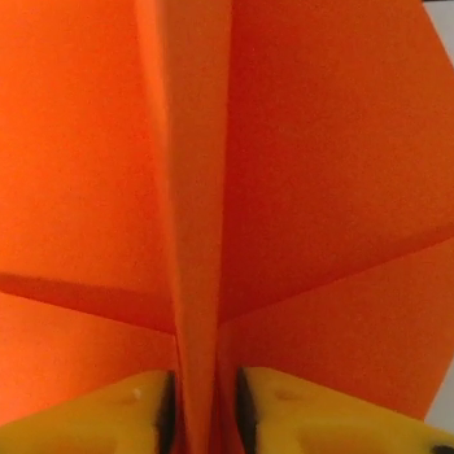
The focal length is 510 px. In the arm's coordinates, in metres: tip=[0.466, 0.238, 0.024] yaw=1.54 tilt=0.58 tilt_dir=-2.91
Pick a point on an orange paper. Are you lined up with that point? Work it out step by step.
Orange paper: at (257, 226)
Where the gripper would land: (206, 395)
Gap right in the image ≈ 0.010 m
Gap up in the image ≈ 0.031 m
Image right, in the arm's axes = (cos(yaw), sin(yaw)) = (cos(1.54), sin(1.54)) = (0.031, 1.000)
Image up, in the arm's axes = (-sin(yaw), cos(yaw)) = (-1.000, 0.031)
Move = gap right × image right + gap up × image up = 0.010 × (0.031, 1.000) + 0.031 × (-1.000, 0.031) = (-0.031, 0.011) m
New position = tip + move = (0.466, 0.238) + (-0.031, 0.011) = (0.435, 0.249) m
Length of the move = √((-0.031)² + 0.011²) = 0.033 m
Lined up (within 0.02 m)? 0.033 ≥ 0.02, so no
